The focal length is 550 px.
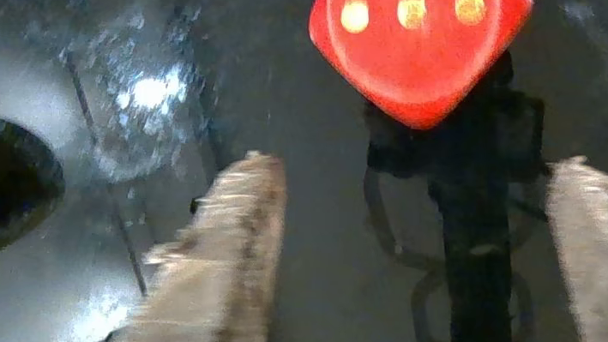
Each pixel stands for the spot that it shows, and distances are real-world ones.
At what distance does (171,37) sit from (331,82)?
6.3cm

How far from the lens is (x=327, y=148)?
209 mm

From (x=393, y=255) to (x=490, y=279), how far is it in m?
0.038

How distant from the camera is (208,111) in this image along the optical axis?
21.9cm

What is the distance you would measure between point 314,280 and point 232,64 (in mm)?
89

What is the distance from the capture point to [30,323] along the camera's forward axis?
0.876 feet

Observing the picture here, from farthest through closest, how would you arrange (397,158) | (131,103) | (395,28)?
1. (131,103)
2. (397,158)
3. (395,28)

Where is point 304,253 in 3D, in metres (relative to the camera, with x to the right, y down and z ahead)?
(0.000, 0.033, 0.221)

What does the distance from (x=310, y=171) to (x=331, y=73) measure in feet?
0.123

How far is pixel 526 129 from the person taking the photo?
0.618 feet

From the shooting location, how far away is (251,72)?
0.211 meters

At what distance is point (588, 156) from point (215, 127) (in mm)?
138

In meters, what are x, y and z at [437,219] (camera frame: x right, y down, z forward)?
(0.050, 0.018, 0.203)

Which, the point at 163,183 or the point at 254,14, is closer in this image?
the point at 254,14

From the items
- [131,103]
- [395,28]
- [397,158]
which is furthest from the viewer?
[131,103]

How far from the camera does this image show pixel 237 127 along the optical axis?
8.56 inches

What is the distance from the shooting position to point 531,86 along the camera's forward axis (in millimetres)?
185

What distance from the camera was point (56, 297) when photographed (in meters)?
0.260

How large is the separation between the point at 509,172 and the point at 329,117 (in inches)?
2.70

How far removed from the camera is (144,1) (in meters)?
0.217

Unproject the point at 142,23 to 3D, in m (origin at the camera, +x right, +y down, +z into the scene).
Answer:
(-0.060, -0.055, 0.219)

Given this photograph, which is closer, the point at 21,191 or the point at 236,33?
the point at 236,33

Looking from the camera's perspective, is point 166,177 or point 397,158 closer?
point 397,158
